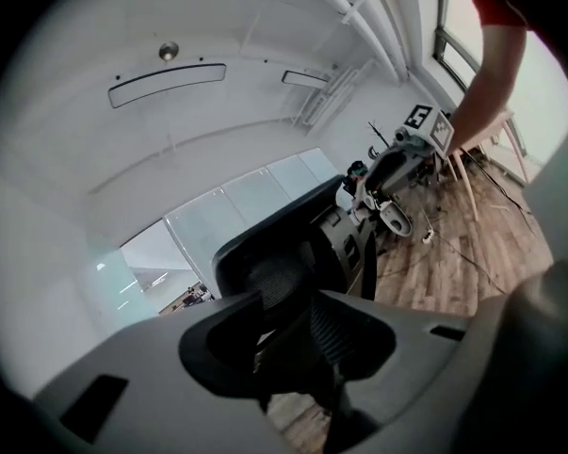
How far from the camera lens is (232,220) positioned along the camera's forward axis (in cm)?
249.2

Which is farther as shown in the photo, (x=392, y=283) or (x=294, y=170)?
(x=294, y=170)

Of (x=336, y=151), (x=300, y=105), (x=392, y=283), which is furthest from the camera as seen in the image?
(x=336, y=151)

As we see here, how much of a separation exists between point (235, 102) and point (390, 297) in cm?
383.5

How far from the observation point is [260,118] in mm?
3018

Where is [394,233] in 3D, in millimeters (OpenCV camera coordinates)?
(1616, 95, 1765)

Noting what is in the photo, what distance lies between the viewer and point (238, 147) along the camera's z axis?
2.974 meters

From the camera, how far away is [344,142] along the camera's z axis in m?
3.539

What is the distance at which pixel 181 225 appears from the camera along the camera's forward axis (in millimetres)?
2110

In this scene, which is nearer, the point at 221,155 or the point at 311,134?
the point at 221,155

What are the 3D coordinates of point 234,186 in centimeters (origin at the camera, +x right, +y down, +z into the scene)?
(-99.4, -79.4, 268.8)

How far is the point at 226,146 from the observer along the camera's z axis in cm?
285.5

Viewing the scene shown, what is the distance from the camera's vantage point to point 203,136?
2.589 metres

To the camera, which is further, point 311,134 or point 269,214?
point 311,134

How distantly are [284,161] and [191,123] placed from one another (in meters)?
2.218

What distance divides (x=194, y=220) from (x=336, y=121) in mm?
4372

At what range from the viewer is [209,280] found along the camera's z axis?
6.701ft

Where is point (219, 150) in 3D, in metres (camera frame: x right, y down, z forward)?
(-1.440, -1.688, 2.758)

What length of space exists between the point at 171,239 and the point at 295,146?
373.0cm

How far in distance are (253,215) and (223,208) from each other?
57.3cm

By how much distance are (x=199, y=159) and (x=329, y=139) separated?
362.4 centimetres

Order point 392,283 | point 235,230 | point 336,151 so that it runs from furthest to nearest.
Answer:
point 336,151 → point 235,230 → point 392,283

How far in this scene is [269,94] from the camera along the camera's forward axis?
2442 mm
